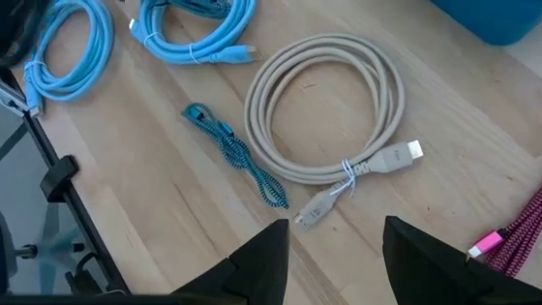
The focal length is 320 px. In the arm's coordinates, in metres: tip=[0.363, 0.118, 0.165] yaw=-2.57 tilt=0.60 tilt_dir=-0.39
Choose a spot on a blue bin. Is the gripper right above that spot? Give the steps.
Blue bin: at (499, 19)
Where the gripper would land: (390, 222)
Gap right in the image ≈ 0.083 m
Gap up in the image ≈ 0.142 m
Image right, in the arm's axes = (cos(yaw), sin(yaw)) = (cos(-2.57), sin(-2.57)) = (-0.841, -0.541)
Image up, in the arm's axes = (-sin(yaw), cos(yaw)) = (0.541, -0.841)
Move = gap right × image right + gap up × image up = 0.083 × (-0.841, -0.541) + 0.142 × (0.541, -0.841) = (0.007, -0.164) m
Goal = tip + move = (0.363, 0.118) + (0.007, -0.164) = (0.370, -0.046) m
Distance to move = √(0.007² + (-0.164)²) = 0.164 m
Lined up (within 0.02 m)? 0.164 ≥ 0.02, so no
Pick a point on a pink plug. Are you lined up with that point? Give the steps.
Pink plug: at (493, 238)
Where the gripper would land: (390, 222)
Gap right in the image ≈ 0.073 m
Gap up in the image ≈ -0.012 m
Image right, in the arm's axes = (cos(yaw), sin(yaw)) = (cos(-2.57), sin(-2.57)) = (-0.841, -0.541)
Image up, in the arm's axes = (-sin(yaw), cos(yaw)) = (0.541, -0.841)
Move = gap right × image right + gap up × image up = 0.073 × (-0.841, -0.541) + (-0.012) × (0.541, -0.841) = (-0.068, -0.029) m
Goal = tip + move = (0.363, 0.118) + (-0.068, -0.029) = (0.295, 0.089) m
Distance to move = √((-0.068)² + (-0.029)²) = 0.074 m
Lined up (within 0.02 m)? 0.074 ≥ 0.02, so no
